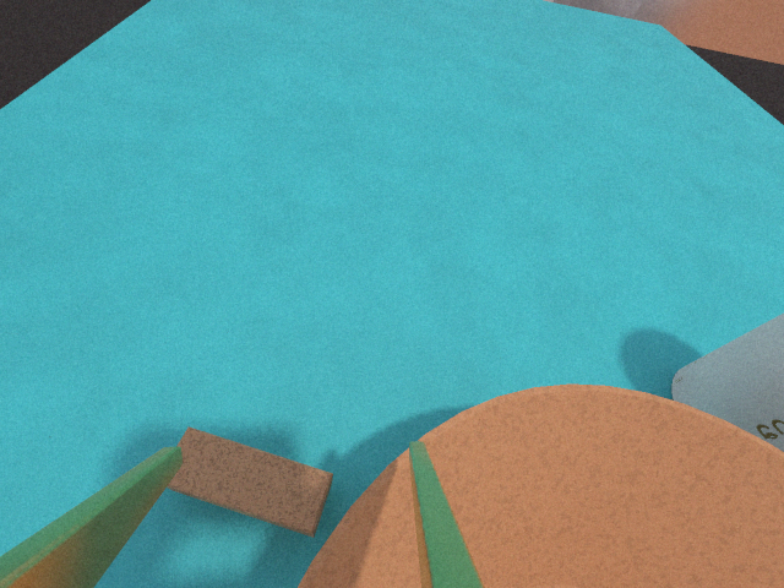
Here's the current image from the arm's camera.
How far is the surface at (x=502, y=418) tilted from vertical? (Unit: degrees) 41 deg
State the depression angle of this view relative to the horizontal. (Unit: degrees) 52 deg
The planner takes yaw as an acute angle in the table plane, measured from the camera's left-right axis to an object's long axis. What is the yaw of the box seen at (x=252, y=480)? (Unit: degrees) 15 deg
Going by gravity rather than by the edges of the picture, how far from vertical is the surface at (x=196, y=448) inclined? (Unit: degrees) 90 deg
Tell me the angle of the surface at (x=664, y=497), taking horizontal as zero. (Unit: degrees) 46 deg
